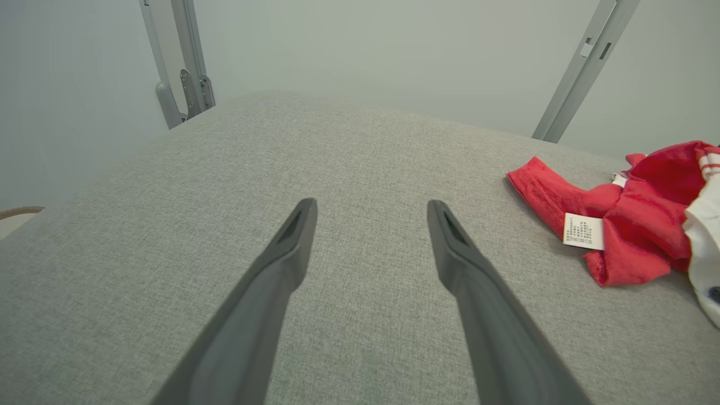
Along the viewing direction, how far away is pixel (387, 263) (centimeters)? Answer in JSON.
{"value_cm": 20.6}

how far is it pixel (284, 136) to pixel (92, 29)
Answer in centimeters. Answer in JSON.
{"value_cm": 55.5}

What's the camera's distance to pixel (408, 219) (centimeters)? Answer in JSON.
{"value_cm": 24.0}

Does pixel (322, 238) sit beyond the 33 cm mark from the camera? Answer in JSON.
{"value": false}

